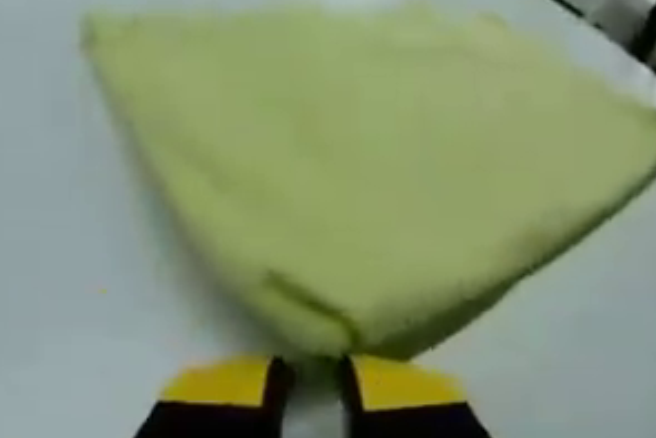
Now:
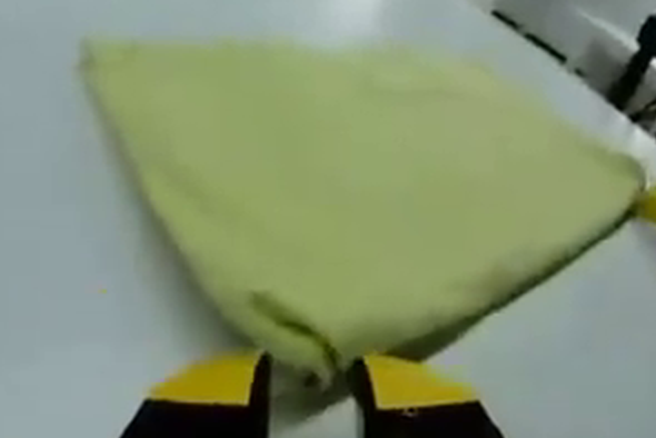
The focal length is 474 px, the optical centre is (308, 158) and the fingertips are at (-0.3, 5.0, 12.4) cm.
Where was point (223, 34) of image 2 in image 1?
[231, 0]
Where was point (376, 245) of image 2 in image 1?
[400, 210]
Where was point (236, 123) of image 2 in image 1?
[248, 90]
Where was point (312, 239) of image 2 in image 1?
[332, 207]
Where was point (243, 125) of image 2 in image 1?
[255, 91]
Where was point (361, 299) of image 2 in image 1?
[383, 273]
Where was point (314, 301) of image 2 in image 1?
[333, 278]
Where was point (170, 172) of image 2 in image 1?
[179, 148]
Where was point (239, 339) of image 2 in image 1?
[255, 322]
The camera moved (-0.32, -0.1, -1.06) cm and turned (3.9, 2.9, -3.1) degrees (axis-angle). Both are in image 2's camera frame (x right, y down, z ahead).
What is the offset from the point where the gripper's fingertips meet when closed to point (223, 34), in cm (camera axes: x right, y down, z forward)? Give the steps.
Same point in image 1: (231, 0)
Lens distortion: small
Without the rotation = (231, 0) rotated by (-3.9, -2.9, 3.1) degrees = (216, 29)
Disparity in x = 216 − 223 = -7 px, too small to triangulate
Estimated depth ≈ 31.8 cm
Right of the camera ≈ -5.9 cm
Down from the camera ≈ -8.7 cm
Offset = (right, down, depth) − fingertips = (-5.9, -8.7, 31.8) − (-0.3, 5.0, 12.4) = (-5.6, -13.7, 19.4) cm
Between the fingers? no
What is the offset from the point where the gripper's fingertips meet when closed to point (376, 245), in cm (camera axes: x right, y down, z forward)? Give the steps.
Same point in image 1: (400, 210)
Lens distortion: small
Without the rotation = (400, 210) rotated by (-3.9, -2.9, 3.1) degrees = (372, 247)
Disparity in x = 372 − 376 = -4 px, too small to triangulate
Estimated depth ≈ 18.4 cm
Right of the camera = (x − centre x) × depth ÷ focal length = (376 − 308) × 18.4 ÷ 474 = 2.6 cm
Down from the camera = (y − centre y) × depth ÷ focal length = (245 − 158) × 18.4 ÷ 474 = 3.4 cm
Offset = (right, down, depth) − fingertips = (2.6, 3.4, 18.4) − (-0.3, 5.0, 12.4) = (2.9, -1.6, 6.0) cm
Between the fingers? no
